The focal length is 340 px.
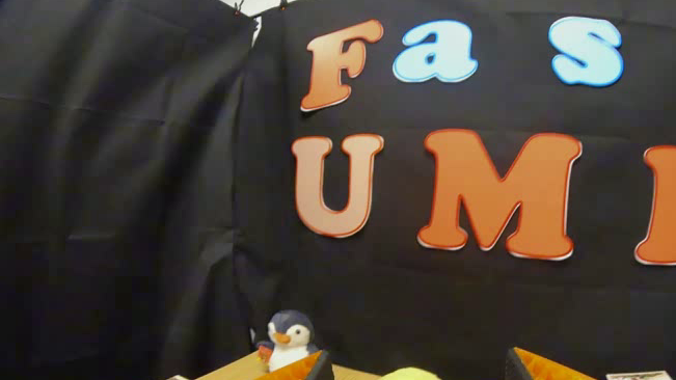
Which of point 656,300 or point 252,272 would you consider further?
point 252,272

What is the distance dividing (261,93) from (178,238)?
656mm

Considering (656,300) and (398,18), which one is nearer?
(656,300)

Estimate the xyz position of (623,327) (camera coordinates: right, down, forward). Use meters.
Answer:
(0.623, 0.357, 0.504)

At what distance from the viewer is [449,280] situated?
0.766 metres

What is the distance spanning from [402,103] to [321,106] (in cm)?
28.4

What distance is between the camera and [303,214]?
3.449 ft

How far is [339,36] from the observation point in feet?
3.515

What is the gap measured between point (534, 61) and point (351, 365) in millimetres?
1097

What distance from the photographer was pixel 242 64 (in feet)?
4.324

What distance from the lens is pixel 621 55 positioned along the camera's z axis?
56.9cm

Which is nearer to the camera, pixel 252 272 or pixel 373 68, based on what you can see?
pixel 373 68

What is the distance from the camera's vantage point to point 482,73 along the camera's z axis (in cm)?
77.7

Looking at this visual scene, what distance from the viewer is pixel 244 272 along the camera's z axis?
3.756ft

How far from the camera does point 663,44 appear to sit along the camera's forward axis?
1.630 feet

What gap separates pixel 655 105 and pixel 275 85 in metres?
1.186

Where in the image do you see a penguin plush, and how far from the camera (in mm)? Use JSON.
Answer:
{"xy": [290, 340], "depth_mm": 672}

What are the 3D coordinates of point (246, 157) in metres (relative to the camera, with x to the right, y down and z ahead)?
(-0.341, -0.139, 1.227)
